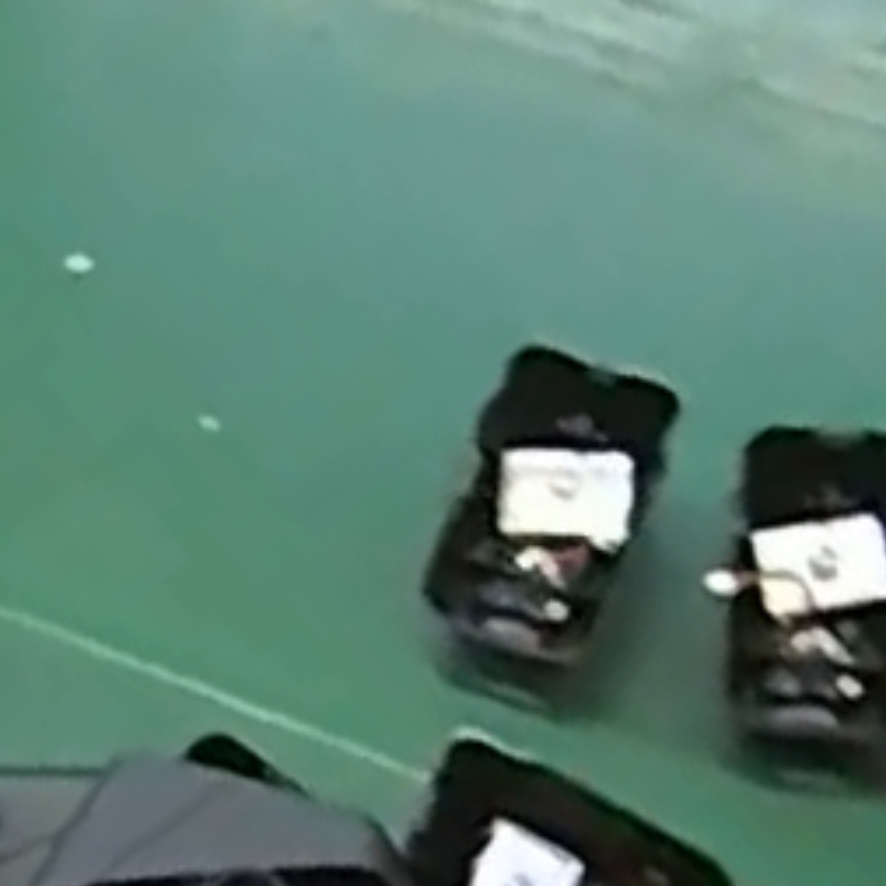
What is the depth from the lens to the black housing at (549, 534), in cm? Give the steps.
Edges: (595, 363), (486, 672)
Physical size across the line of sight ≈ 7.4 cm
Size in the image = √((595 - 486)² + (672 - 363)²) = 328 px
Focal length ≈ 2230 px
Distance from the camera = focal length × physical size / size in the image = 2230 × 7.4 / 328 = 50.3 cm
